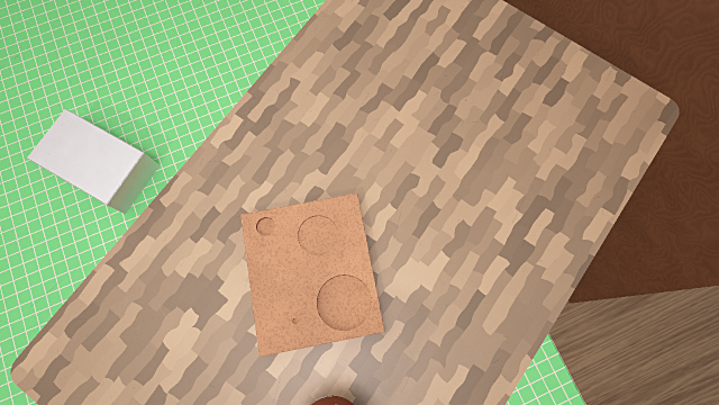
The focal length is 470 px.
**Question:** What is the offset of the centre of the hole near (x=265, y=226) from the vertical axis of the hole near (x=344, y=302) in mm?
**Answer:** 95 mm.

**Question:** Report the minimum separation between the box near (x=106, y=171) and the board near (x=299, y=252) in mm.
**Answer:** 97 mm.

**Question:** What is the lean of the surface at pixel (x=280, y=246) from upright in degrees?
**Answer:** 90°.

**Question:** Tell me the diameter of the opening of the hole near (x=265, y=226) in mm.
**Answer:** 17 mm.

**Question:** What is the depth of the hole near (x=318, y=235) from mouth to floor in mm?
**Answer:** 3 mm.

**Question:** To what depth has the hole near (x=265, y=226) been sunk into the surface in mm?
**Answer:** 5 mm.

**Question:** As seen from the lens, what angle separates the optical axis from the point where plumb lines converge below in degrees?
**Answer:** 15°.

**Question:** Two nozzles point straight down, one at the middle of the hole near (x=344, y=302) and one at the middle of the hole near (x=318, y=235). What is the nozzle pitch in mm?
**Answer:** 62 mm.

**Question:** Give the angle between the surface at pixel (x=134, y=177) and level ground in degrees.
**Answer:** 89°.

